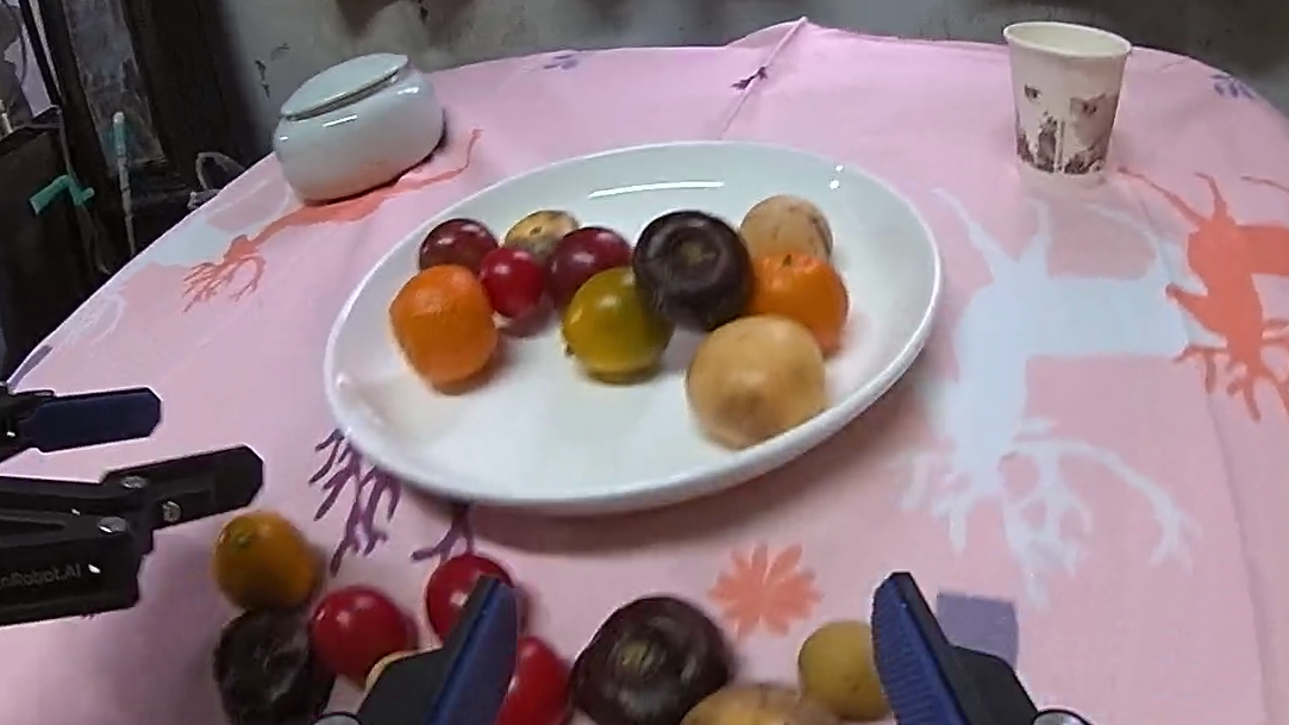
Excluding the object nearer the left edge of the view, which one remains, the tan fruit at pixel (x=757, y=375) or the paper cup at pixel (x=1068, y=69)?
the paper cup
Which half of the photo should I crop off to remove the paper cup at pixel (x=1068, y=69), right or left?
right
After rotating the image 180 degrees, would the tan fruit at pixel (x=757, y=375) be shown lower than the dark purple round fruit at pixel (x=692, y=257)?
no
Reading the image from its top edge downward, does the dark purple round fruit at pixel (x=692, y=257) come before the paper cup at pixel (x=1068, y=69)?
no
